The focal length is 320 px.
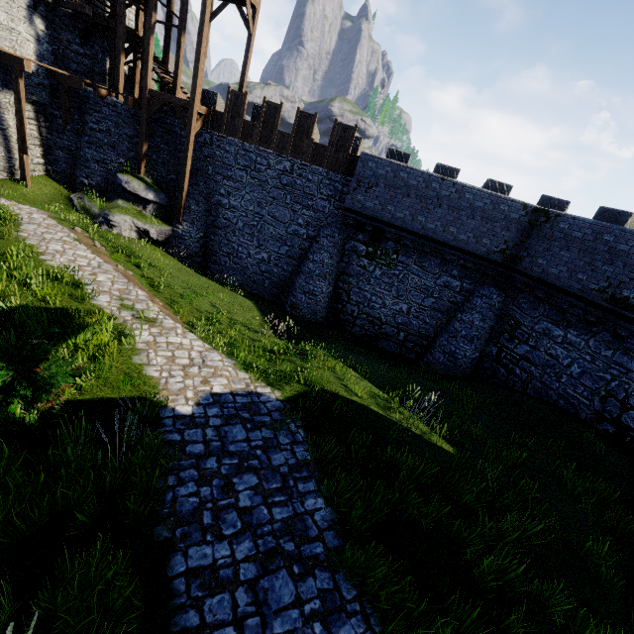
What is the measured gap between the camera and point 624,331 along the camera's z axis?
428 inches

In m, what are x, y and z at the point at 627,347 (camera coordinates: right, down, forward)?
(10.81, 1.05, 11.03)

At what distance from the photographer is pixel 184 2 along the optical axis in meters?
16.4

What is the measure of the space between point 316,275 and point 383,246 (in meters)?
3.74

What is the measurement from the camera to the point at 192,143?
16734mm

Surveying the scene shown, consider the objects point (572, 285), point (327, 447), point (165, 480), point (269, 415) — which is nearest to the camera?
point (165, 480)

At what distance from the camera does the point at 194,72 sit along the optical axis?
15.4m

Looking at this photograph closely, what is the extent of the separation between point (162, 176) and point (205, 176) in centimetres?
265

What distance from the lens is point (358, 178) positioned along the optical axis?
49.8ft

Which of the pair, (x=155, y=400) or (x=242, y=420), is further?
(x=242, y=420)

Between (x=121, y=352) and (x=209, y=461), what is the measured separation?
3.72 m

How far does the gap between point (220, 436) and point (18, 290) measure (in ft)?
22.0

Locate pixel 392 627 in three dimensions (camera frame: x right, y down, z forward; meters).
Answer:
(1.03, 4.21, 4.29)

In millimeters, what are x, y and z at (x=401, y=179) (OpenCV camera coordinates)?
(3897, -6313, 14586)

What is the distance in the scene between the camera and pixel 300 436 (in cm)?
693

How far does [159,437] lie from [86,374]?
252 cm

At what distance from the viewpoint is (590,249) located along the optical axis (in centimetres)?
1169

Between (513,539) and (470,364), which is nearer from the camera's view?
(513,539)

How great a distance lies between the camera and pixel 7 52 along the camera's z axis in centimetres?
1412

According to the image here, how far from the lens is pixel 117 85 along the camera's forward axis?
685 inches

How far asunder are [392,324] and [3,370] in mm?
15310

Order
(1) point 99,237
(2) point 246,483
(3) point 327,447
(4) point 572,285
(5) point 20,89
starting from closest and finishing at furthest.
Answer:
(2) point 246,483
(3) point 327,447
(4) point 572,285
(1) point 99,237
(5) point 20,89
